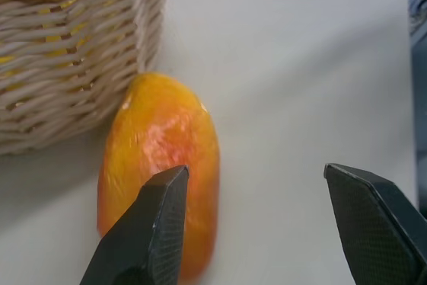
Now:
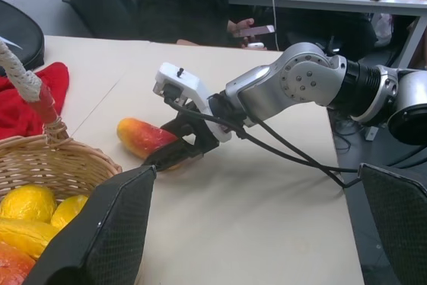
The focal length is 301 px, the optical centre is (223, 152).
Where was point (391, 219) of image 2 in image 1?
on the gripper
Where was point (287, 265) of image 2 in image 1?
[340, 92]
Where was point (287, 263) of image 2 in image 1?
[341, 90]
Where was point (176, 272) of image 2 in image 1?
[206, 67]
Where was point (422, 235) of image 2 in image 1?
on the gripper
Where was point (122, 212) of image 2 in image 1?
on the gripper
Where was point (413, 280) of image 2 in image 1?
on the gripper
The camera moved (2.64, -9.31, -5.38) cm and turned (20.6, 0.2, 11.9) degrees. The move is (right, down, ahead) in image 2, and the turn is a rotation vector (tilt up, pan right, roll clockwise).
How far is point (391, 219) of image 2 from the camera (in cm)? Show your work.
Same point in image 1: it moves with the camera, so can't triangulate
Estimated depth ~ 8.3 cm
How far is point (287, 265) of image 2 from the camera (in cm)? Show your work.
Same point in image 1: (340, 92)
Lens distortion: small
With the camera's turn undone = (340, 92) rotated by (-20.6, -0.2, -11.9) degrees = (333, 178)
Disparity in y = 178 - 265 = -87 px
Pixels from centre = 178 - 152 = 26 px
Depth = (focal length * move down - pixels from centre * move ahead) / disparity = (301 * (-9.31) - 26 * (-5.38)) / (-87) = (-2802.31 - (-139.88)) / (-87) = -2662.43 / (-87) = 30.6 cm
